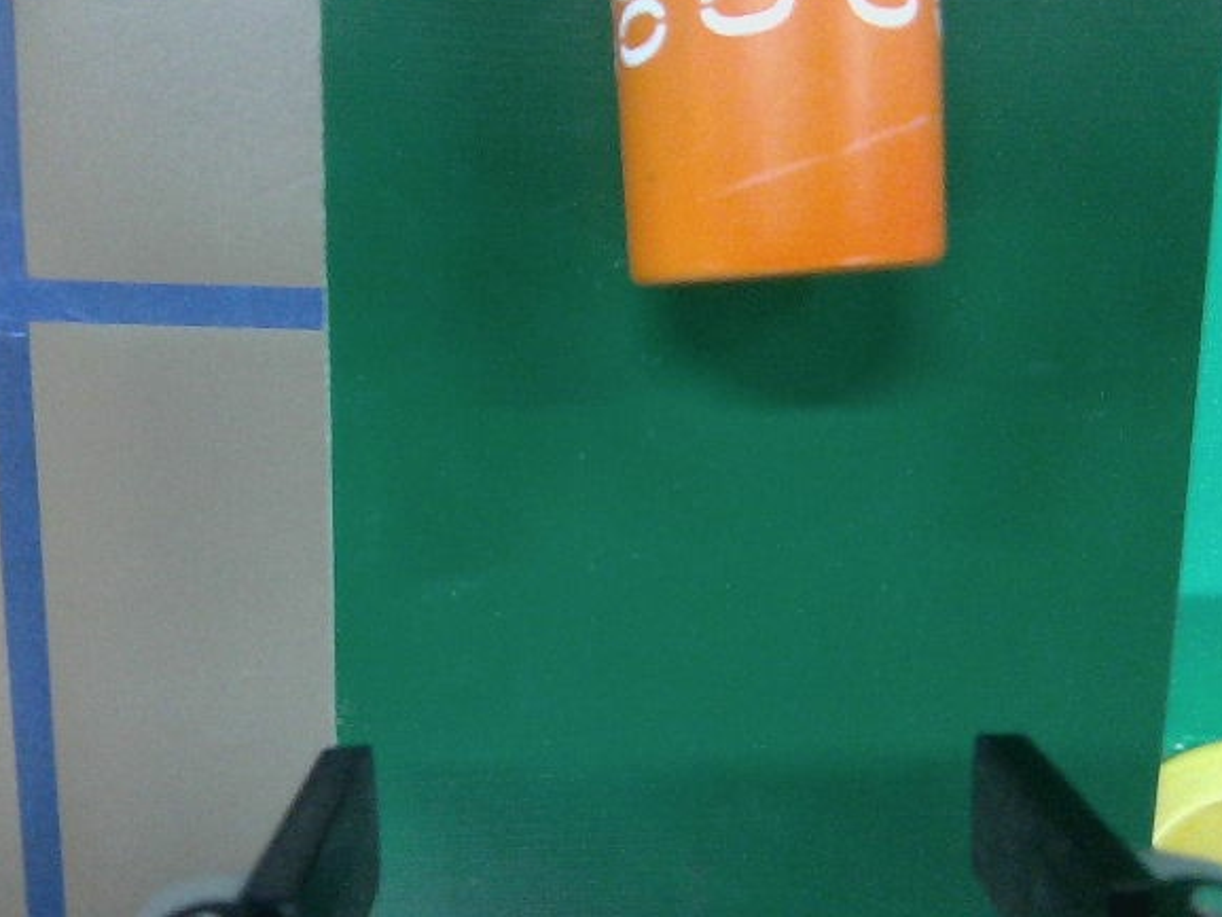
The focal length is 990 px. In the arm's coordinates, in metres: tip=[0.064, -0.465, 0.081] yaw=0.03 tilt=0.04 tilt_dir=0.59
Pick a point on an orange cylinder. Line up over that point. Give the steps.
Orange cylinder: at (776, 22)
Spot straight below the gripper: (658, 725)
Gap right in the image ≈ 0.012 m
Gap up in the image ≈ 0.109 m
Image right, in the arm's axes = (cos(yaw), sin(yaw)) = (cos(0.03), sin(0.03)) = (1.000, 0.030)
Image up, in the arm's axes = (-sin(yaw), cos(yaw)) = (-0.030, 1.000)
Move = gap right × image right + gap up × image up = 0.012 × (1.000, 0.030) + 0.109 × (-0.030, 1.000) = (0.009, 0.109) m
Goal = tip + move = (0.064, -0.465) + (0.009, 0.109) = (0.073, -0.356) m
Distance to move = √(0.009² + 0.109²) = 0.109 m
Lined up before moving (within 0.02 m)? 0.109 ≥ 0.02, so no
